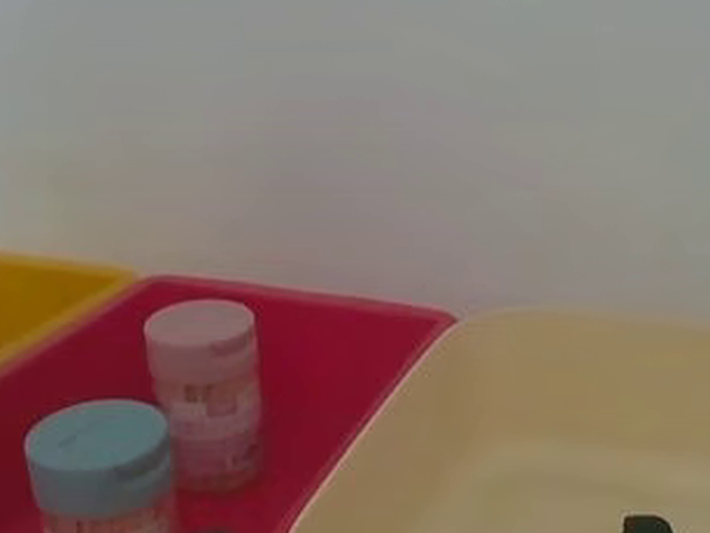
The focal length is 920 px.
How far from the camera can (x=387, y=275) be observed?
0.53 meters

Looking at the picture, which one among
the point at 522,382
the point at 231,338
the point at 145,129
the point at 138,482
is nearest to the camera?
the point at 138,482

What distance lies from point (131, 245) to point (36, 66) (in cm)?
11.9

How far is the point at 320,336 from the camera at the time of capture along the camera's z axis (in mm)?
463

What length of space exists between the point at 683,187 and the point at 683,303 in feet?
0.20

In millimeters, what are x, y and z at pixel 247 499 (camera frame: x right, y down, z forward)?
(-49, 108, 417)

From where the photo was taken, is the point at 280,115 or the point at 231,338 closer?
the point at 231,338

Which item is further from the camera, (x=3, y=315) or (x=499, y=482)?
(x=3, y=315)

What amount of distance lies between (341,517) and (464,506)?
0.386ft

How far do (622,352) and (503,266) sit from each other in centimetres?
10.3

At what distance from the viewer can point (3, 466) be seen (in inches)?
15.44

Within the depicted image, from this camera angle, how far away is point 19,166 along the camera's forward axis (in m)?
0.60

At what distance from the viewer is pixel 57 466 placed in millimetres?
302

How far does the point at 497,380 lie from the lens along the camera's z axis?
1.428ft

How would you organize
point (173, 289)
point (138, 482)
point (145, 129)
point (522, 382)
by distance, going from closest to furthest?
point (138, 482) → point (522, 382) → point (173, 289) → point (145, 129)

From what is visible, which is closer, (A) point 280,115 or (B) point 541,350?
(B) point 541,350

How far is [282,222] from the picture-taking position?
54.2 centimetres

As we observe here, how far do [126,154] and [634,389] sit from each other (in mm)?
328

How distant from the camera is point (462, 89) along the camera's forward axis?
48.4 centimetres

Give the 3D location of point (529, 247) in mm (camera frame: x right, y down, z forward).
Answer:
(95, -9, 498)

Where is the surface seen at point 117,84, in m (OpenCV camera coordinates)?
(-0.138, -0.105, 0.555)

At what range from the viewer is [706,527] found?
388 mm

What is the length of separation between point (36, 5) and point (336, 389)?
0.962ft
